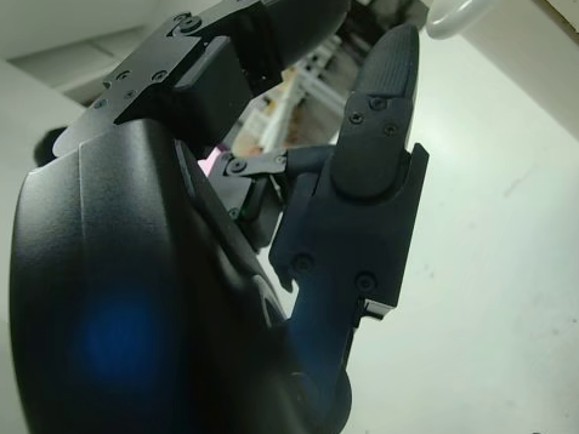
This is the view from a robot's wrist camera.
How far away from the viewer does pixel (488, 255) sit?
(A) 12.7 centimetres
(B) 7.9 centimetres
(C) 33.4 centimetres
(D) 20.6 centimetres

(D)

What is the direct line distance between pixel (357, 220) and pixel (3, 184)?
(A) 490.2 centimetres
(B) 266.8 centimetres

(B)

depth of pixel (368, 256)
(A) 20.5 centimetres
(B) 33.4 centimetres
(C) 7.8 centimetres
(D) 12.6 centimetres

(C)

Pixel (384, 220) is it farther from camera than pixel (3, 184)?
(A) No
(B) Yes

(A)

If I drew a straight line from pixel (461, 127) to pixel (384, 220), how long would it be?
(A) 100.3 centimetres
(B) 14.2 centimetres
(C) 52.2 centimetres
(D) 27.2 centimetres

(D)

Estimate depth: pixel (461, 127).
(A) 48.0 centimetres
(B) 30.8 centimetres

(B)

How far back from the lens is pixel (317, 375)?
(A) 7.4 centimetres
(B) 4.8 centimetres

(A)

From the camera, how far is pixel (357, 220)?
(A) 32.2 centimetres
(B) 8.0 centimetres
(C) 16.0 centimetres
(D) 4.0 centimetres

(B)

